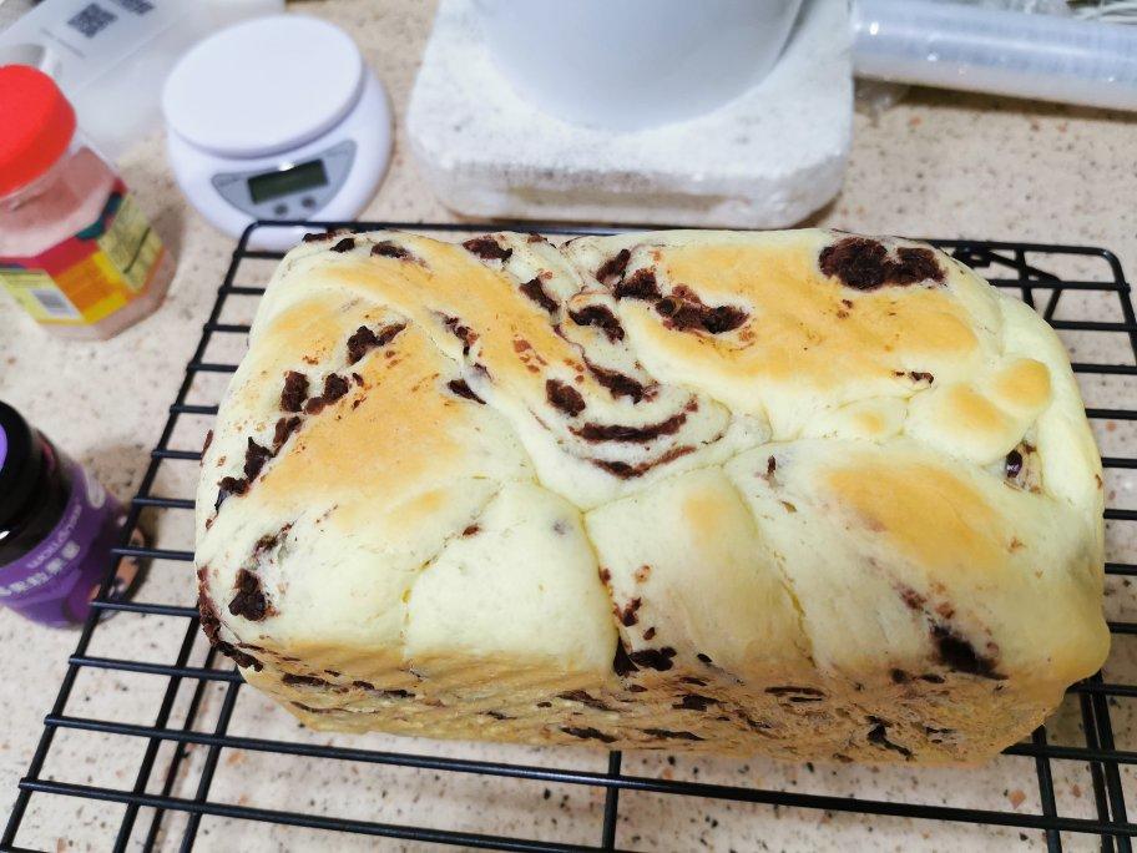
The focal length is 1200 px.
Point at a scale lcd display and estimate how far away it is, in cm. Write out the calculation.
Pixel: (287, 181)
Opposite edges: (249, 192), (327, 172)
Apparent span = √((327 − 249)² + (192 − 172)²) = 81 px
Real span ≈ 5.2 cm
Depth = focal length × real span ÷ apparent span = 1200 × 5.2 ÷ 81 = 77.0 cm
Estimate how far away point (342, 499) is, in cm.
50.6
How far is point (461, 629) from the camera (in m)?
0.50
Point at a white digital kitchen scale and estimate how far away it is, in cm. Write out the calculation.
Pixel: (277, 125)
Opposite edges: (165, 115), (389, 135)
Apparent span = √((389 − 165)² + (135 − 115)²) = 225 px
Real span ≈ 14.7 cm
Depth = focal length × real span ÷ apparent span = 1200 × 14.7 ÷ 225 = 78.4 cm
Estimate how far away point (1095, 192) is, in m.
0.79
